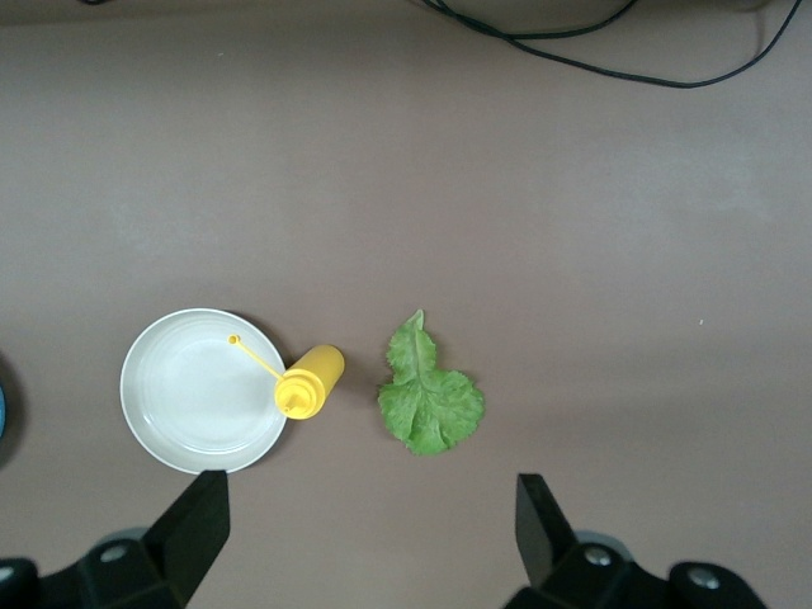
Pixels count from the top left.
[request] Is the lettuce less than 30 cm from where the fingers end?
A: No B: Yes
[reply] A
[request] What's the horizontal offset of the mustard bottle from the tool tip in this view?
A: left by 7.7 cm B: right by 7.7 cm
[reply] A
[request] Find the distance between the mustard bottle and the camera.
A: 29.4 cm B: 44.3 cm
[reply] B
